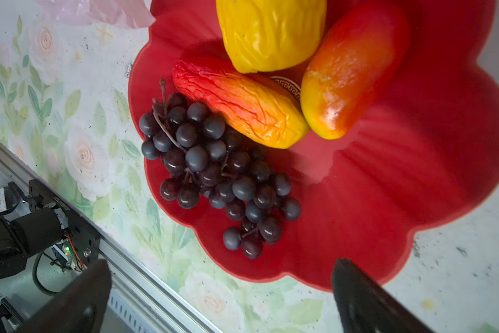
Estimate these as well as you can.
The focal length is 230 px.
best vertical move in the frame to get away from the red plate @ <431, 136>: down
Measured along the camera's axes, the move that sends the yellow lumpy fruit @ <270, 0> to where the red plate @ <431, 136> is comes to 9.8 cm to the right, 6.7 cm down and 1.3 cm forward.
